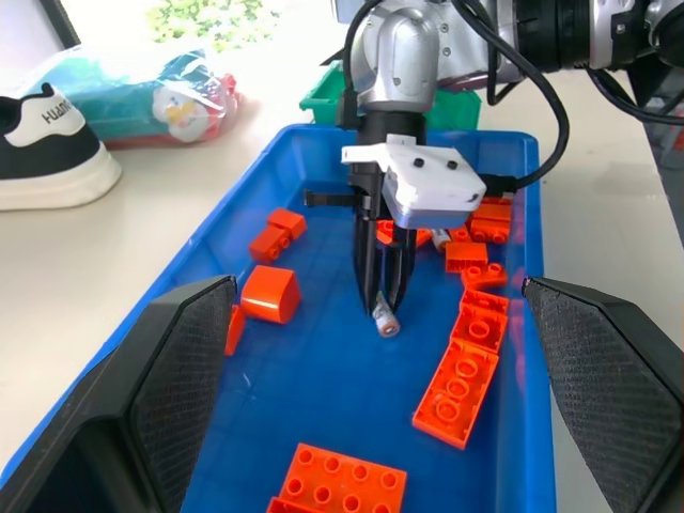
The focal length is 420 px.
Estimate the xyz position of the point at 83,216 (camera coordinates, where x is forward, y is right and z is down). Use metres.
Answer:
(0.453, -0.274, -0.049)

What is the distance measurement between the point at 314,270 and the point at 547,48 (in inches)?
8.37

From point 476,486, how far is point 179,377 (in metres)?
0.190

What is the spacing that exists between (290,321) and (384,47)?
0.185m

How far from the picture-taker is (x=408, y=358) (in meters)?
0.265

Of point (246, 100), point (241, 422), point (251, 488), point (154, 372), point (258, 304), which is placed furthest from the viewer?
point (246, 100)

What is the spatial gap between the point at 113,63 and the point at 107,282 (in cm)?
35.2

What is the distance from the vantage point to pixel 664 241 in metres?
0.323

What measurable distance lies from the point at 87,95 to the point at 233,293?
1.721 ft

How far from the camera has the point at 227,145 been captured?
527mm

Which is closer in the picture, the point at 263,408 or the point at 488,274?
the point at 263,408

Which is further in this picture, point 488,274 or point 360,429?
point 488,274

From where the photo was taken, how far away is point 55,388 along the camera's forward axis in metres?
0.284

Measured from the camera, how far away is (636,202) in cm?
35.9

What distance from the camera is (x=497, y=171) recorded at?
0.362 m

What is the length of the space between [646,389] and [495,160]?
0.326 meters

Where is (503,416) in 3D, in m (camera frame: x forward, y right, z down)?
(0.220, 0.087, 0.081)

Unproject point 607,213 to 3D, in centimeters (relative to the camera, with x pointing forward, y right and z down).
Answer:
(35.1, 22.6, -4.1)

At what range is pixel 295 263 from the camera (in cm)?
33.9

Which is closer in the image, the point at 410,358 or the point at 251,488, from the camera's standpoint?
the point at 251,488

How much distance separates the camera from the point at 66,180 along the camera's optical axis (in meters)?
0.443

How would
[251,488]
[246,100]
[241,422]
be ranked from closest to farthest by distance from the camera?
1. [251,488]
2. [241,422]
3. [246,100]

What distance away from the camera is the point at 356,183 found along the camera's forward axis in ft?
0.856
